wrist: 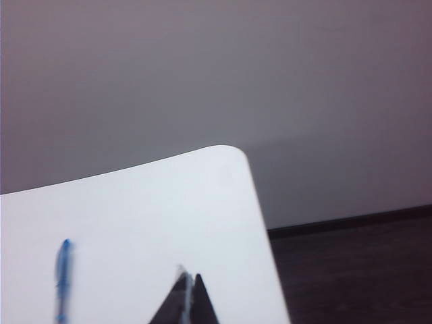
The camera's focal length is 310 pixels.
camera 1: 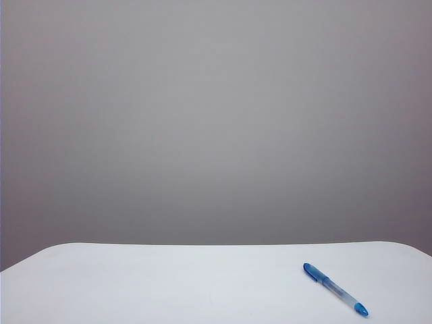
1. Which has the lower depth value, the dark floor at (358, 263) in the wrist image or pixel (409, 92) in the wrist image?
Pixel (409, 92) in the wrist image.
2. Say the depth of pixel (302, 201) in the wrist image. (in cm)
104.1 cm.
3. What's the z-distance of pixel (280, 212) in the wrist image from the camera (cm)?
106.7 cm.
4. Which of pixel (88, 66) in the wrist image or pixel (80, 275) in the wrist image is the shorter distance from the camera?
Pixel (80, 275) in the wrist image.
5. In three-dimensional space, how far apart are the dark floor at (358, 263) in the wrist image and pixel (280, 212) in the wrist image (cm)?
36.5 cm.
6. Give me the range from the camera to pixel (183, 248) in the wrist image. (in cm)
34.5 cm.
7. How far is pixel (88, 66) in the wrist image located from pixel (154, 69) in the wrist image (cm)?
14.7 cm.
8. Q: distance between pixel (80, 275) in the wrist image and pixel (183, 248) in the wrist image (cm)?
11.5 cm.
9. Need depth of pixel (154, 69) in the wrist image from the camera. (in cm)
72.7 cm.
